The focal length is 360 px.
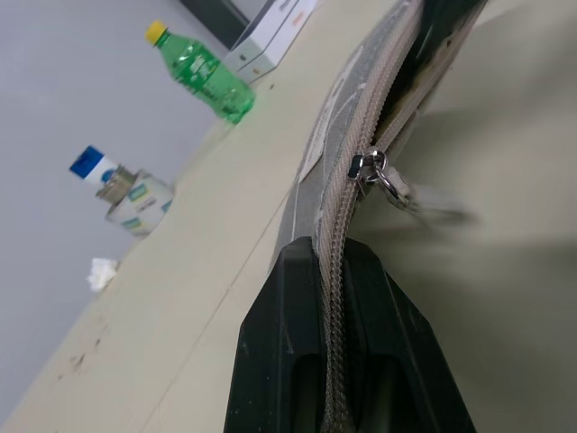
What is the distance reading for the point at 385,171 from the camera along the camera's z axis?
79 millimetres

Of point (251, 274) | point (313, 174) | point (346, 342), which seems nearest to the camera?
point (346, 342)

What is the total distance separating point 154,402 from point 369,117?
24.4cm

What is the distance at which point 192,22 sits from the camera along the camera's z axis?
83.8 cm

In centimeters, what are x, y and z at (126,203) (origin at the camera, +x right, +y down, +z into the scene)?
(-21.8, -2.1, 47.8)

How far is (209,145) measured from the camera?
0.534 metres

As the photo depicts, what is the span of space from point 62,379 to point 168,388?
0.284 metres

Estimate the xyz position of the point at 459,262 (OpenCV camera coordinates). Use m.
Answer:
(0.060, 0.015, 0.125)

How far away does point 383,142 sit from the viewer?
89mm

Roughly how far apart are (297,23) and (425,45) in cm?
49.0

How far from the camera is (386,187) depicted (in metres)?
0.080

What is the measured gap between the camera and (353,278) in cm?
6.9

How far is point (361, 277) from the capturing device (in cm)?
7.0

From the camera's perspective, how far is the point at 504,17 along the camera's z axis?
0.182 m

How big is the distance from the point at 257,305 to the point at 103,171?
471 millimetres

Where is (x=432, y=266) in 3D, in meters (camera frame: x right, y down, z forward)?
(0.053, 0.018, 0.132)

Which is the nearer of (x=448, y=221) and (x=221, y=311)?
(x=448, y=221)

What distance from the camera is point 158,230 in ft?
1.580

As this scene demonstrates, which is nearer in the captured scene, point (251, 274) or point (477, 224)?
point (477, 224)

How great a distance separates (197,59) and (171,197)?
0.622 feet

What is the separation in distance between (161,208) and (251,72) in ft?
0.793

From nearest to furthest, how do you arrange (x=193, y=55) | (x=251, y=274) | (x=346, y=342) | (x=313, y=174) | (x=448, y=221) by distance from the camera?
(x=346, y=342)
(x=313, y=174)
(x=448, y=221)
(x=251, y=274)
(x=193, y=55)

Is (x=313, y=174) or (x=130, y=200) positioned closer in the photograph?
(x=313, y=174)
